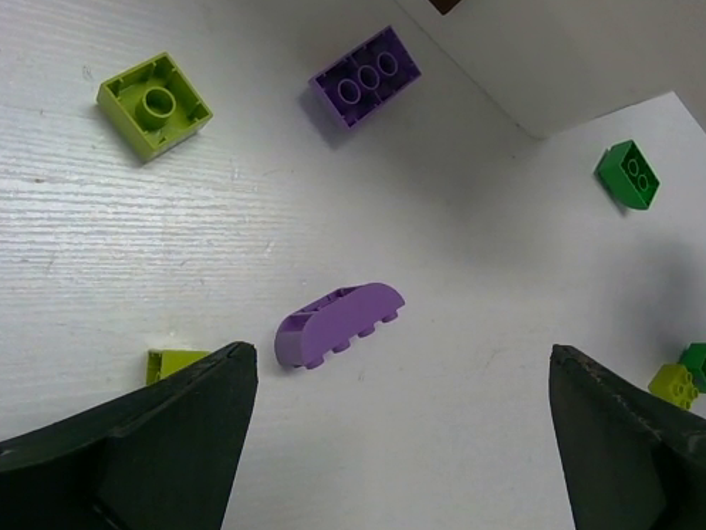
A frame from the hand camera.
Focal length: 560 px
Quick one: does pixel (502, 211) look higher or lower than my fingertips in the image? Higher.
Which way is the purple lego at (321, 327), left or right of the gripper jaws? Left.
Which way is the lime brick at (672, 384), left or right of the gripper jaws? Right.
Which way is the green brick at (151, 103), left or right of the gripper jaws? Left.
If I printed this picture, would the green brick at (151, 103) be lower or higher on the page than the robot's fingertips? Higher.
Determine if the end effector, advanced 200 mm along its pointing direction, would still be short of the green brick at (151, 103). Nope.
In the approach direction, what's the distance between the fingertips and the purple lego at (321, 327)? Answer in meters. ~0.071 m.
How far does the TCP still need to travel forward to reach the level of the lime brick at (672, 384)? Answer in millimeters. ~150 mm.
